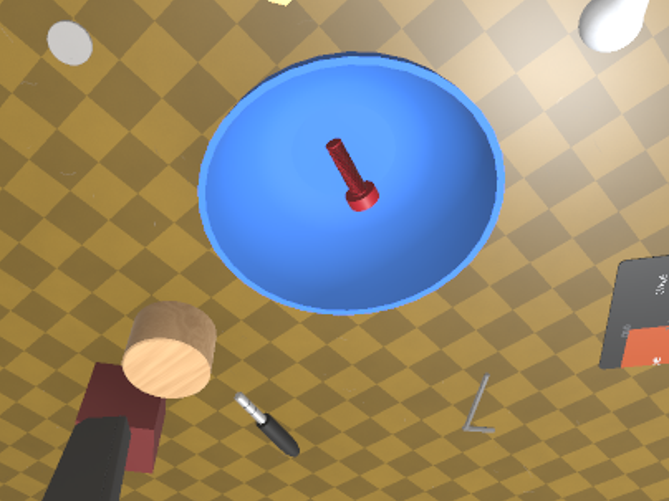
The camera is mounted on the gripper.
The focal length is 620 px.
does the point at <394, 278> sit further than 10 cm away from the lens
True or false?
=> true
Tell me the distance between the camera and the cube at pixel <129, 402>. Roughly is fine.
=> 37 cm
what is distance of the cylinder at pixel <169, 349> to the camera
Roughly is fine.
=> 33 cm
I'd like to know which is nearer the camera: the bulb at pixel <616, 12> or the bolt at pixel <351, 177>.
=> the bulb
